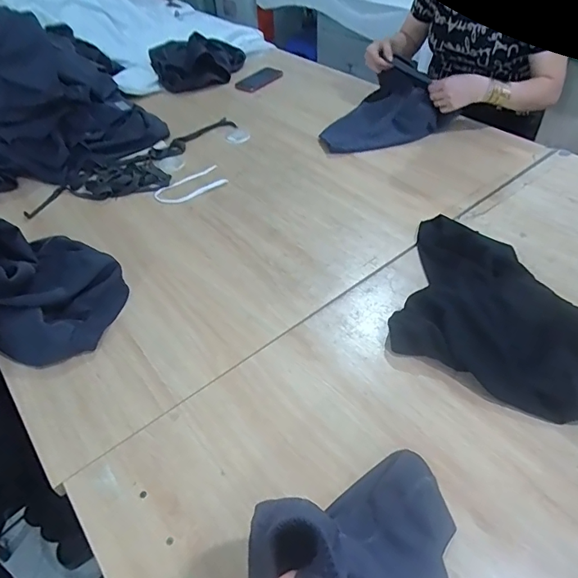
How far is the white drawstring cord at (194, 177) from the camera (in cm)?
102.3
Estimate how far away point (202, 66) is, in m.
1.37
